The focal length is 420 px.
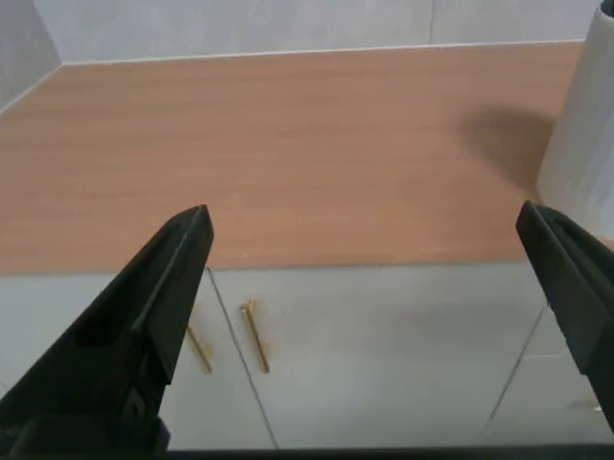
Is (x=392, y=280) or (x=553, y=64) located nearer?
(x=392, y=280)

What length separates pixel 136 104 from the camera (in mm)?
710

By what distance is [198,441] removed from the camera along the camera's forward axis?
88.4 cm

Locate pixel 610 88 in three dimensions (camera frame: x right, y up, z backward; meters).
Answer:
(0.239, 0.112, -0.310)

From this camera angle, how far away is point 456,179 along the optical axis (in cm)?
47.2

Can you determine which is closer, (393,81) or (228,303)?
(228,303)

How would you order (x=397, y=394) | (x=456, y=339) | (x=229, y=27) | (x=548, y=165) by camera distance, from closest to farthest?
(x=548, y=165) < (x=456, y=339) < (x=397, y=394) < (x=229, y=27)

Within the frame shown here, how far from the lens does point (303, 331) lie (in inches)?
20.05

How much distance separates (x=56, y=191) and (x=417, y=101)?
511 millimetres

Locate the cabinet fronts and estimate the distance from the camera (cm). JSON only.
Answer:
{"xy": [375, 345], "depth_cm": 52.7}

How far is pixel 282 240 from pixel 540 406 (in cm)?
56.5

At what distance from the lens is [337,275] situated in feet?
1.381

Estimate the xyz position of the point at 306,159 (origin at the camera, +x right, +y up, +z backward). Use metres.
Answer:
(0.000, 0.090, -0.533)

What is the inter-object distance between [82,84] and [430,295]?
0.739 meters

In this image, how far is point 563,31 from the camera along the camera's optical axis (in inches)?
29.88

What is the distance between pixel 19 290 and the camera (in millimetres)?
478

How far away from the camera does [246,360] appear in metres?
0.576

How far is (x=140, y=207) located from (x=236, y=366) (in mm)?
254
